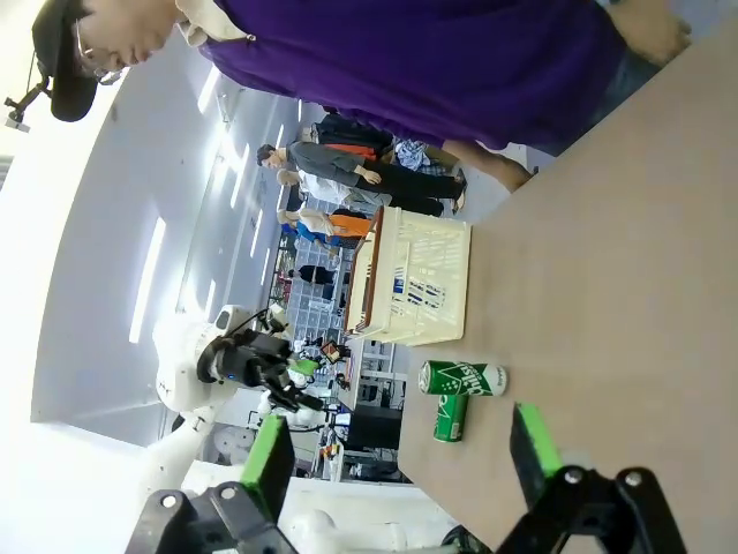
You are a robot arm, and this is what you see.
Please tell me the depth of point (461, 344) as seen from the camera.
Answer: 82.8 cm
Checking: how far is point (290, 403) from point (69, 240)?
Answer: 236.7 cm
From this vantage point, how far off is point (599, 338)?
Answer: 42.4 cm
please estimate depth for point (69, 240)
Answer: 213.6 cm
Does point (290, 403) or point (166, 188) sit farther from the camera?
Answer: point (166, 188)
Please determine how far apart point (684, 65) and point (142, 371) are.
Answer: 416.9 cm
